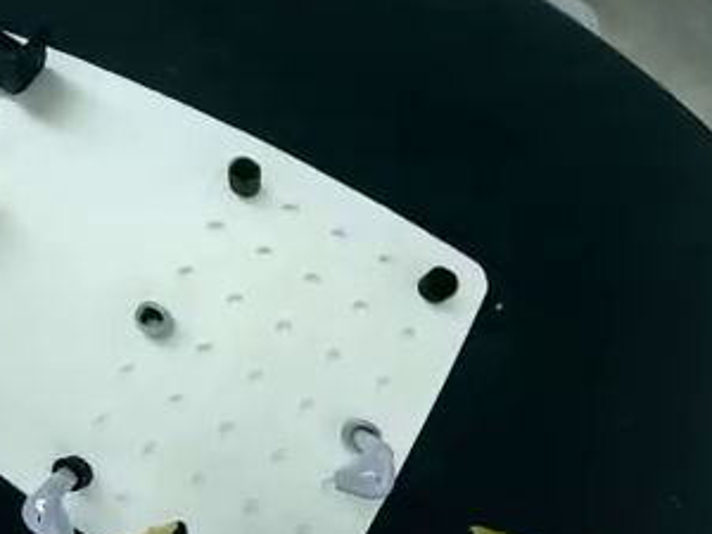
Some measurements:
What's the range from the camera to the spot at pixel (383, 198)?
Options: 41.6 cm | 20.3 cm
20.3 cm

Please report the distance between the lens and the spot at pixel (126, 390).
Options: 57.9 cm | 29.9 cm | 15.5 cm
15.5 cm

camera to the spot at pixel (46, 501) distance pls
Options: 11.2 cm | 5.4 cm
11.2 cm

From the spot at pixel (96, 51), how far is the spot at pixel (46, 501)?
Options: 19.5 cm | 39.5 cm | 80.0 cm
19.5 cm

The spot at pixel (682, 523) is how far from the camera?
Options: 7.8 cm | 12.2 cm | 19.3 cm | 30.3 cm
19.3 cm

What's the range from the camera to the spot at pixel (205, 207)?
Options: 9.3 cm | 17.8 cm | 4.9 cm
17.8 cm

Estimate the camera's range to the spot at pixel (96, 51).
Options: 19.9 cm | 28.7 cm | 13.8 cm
19.9 cm

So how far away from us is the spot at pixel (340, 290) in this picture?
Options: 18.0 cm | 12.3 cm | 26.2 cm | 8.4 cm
18.0 cm

